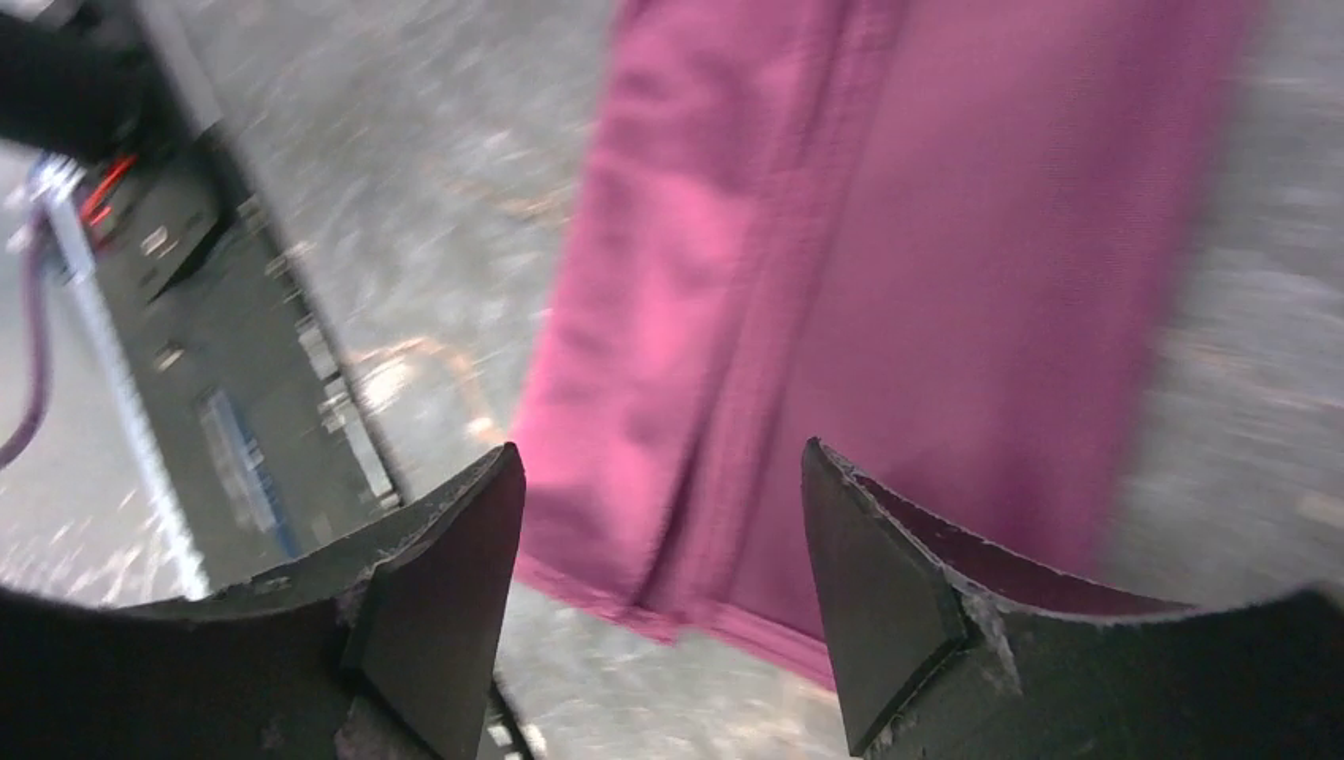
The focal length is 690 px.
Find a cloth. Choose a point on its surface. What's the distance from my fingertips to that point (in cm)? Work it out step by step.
Where the fingertips would meet: pixel (661, 459), depth ~ 15.0 cm
Cloth: pixel (888, 193), depth ~ 19.0 cm
Forward = object depth - fingertip depth = 19.0 - 15.0 = 4.0 cm
Right of the fingertips ~ 6.3 cm
Down from the fingertips ~ -6.9 cm
Distance = sqrt(forward**2 + right**2 + down**2) = sqrt(4.0**2 + 6.3**2 + (-6.9)**2) = 10.2 cm
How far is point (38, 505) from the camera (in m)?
0.36
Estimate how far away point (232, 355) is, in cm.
30.4
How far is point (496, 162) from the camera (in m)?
0.25
